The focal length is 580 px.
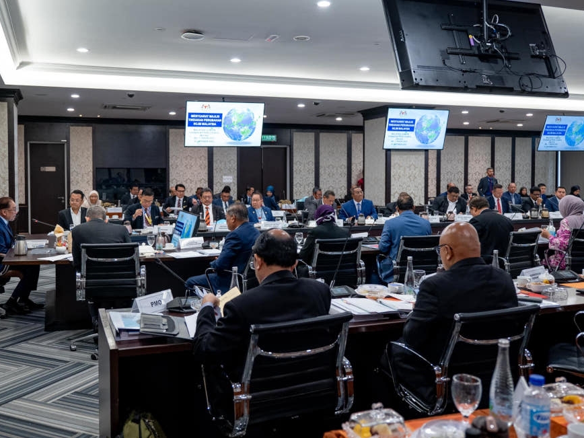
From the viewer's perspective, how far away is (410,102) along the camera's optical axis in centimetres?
1093

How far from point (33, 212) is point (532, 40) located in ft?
40.1

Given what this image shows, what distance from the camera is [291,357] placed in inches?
85.4

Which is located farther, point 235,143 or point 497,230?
point 235,143

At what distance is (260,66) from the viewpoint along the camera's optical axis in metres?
8.89

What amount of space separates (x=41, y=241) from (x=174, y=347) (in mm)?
4412

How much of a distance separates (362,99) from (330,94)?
0.62 meters

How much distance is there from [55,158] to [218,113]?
5.89 metres

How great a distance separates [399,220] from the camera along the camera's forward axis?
18.1 feet

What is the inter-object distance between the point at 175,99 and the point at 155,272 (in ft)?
17.4

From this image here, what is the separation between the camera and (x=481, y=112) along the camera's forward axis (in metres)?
12.9

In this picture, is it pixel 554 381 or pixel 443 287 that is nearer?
pixel 443 287

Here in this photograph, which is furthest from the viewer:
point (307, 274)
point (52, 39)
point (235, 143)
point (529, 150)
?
point (529, 150)

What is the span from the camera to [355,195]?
9193mm

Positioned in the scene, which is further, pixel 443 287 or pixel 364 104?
pixel 364 104

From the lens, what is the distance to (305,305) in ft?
7.32

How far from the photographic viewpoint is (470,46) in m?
4.01

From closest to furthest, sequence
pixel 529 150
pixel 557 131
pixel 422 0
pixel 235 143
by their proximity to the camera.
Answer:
1. pixel 422 0
2. pixel 235 143
3. pixel 557 131
4. pixel 529 150

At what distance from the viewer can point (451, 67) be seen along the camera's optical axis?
3.90 metres

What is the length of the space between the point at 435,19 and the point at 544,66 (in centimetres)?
96

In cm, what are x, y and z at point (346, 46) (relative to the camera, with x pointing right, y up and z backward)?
(70, 221, -745)

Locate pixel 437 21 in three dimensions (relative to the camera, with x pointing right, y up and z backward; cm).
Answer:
(99, 134, -396)

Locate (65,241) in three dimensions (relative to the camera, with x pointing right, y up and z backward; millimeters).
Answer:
(-2244, -220, -5772)
